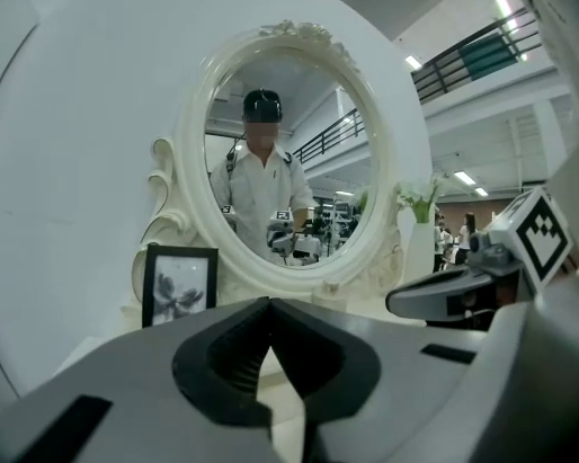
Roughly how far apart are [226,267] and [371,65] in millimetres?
829

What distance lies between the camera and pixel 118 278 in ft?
0.716

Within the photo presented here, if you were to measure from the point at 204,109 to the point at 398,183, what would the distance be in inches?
19.78

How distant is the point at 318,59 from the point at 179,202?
54.6 centimetres

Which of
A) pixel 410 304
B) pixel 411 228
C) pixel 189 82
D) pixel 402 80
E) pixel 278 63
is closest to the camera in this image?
pixel 410 304

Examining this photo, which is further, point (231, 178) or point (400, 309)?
point (231, 178)

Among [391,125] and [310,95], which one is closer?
[310,95]

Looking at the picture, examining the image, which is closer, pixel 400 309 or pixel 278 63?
pixel 400 309

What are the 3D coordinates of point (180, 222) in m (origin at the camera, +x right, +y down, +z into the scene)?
(-0.178, -0.012, 0.245)

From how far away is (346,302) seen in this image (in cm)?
30.0

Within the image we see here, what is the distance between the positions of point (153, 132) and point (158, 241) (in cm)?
20.0

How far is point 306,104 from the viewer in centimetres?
37.5

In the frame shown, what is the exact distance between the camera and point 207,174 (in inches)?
10.92

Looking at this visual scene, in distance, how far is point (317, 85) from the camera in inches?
14.82

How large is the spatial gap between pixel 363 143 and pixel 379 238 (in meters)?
0.275

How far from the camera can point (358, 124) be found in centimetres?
43.9

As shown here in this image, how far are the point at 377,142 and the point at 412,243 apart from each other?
0.304 metres

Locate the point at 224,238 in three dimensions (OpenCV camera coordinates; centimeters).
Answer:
(-10.8, 1.3, 27.4)

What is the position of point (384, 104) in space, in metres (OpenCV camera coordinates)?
(0.352, -0.435, 0.471)

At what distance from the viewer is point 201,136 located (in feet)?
0.844

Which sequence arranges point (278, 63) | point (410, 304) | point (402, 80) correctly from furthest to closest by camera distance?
point (402, 80) → point (278, 63) → point (410, 304)

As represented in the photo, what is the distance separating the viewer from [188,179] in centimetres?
24.4

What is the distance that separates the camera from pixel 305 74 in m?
0.359
